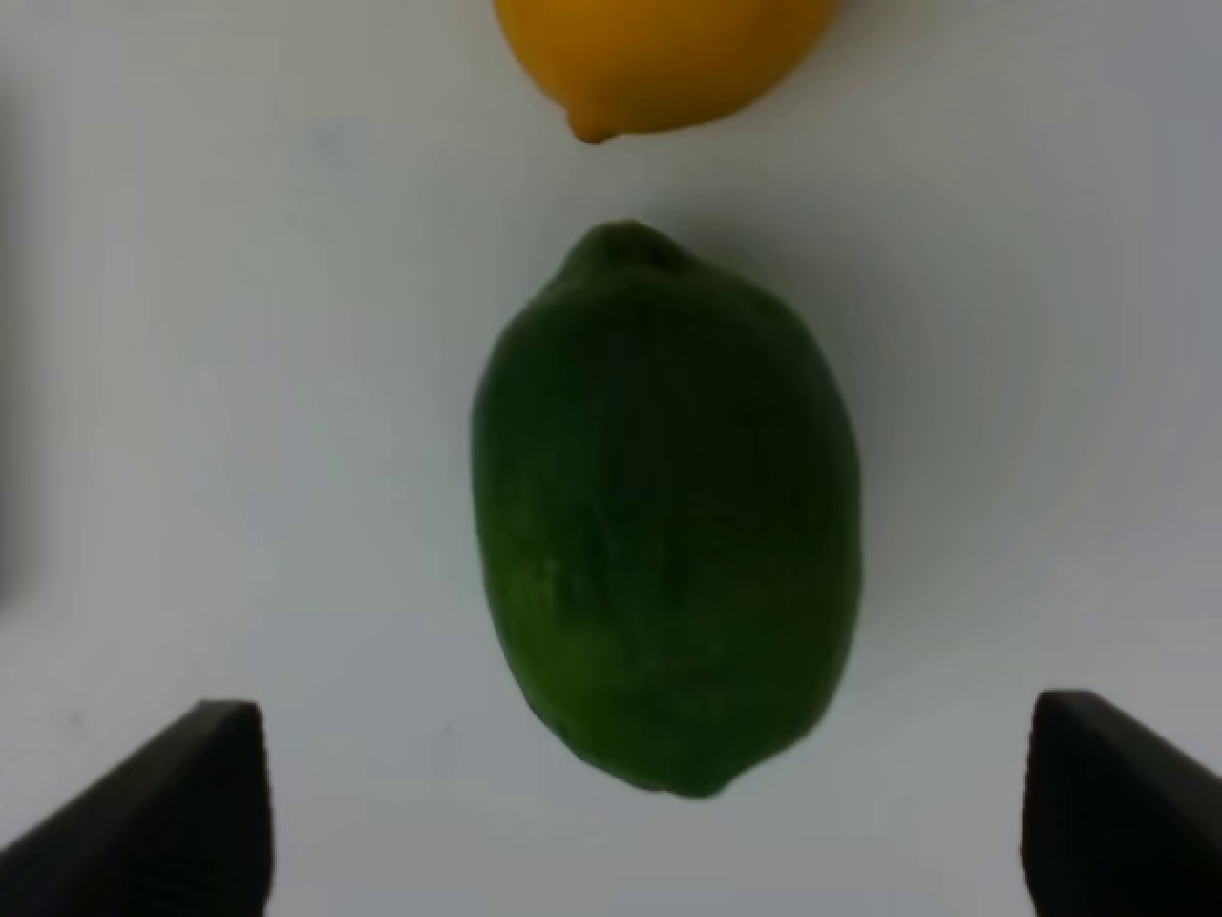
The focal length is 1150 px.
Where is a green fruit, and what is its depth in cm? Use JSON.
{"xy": [669, 491], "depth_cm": 16.4}
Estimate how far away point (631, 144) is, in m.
0.21
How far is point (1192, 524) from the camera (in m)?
0.22
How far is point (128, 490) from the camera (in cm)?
23.8
